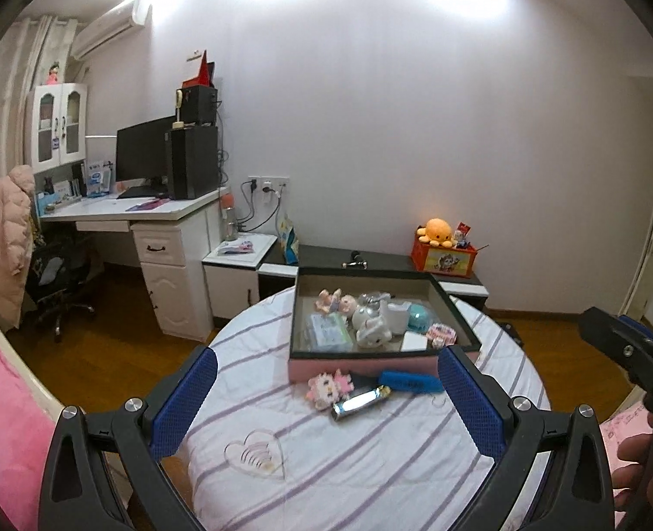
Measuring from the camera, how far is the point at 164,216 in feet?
3.224

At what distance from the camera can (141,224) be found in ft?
3.289

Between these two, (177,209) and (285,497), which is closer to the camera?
(285,497)

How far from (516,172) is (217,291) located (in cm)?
185.1

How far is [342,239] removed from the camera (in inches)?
60.13

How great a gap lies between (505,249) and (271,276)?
1.443m

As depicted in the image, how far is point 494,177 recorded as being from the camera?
127.8 centimetres

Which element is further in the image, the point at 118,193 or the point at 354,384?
the point at 118,193

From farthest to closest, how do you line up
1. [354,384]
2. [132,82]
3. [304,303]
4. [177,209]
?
[132,82] > [177,209] > [304,303] > [354,384]

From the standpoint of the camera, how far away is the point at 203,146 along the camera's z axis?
1156 mm

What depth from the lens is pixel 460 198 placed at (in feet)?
4.464

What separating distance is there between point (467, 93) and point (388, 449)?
1597 millimetres

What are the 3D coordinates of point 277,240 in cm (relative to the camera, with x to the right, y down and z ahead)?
(-28.4, -14.4, 151.8)

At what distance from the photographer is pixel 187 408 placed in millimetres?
76

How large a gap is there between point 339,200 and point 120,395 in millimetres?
1546

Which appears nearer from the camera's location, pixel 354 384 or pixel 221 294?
pixel 354 384

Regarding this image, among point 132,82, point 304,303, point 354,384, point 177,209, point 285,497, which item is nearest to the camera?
point 285,497

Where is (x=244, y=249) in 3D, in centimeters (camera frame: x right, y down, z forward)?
(-42.0, -8.4, 133.0)

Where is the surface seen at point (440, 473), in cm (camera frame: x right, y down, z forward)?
(12.8, 23.1, 21.1)

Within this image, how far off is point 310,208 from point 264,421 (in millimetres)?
1299

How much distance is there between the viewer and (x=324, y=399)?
294 mm

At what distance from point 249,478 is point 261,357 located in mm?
188

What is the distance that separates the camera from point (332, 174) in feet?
4.533
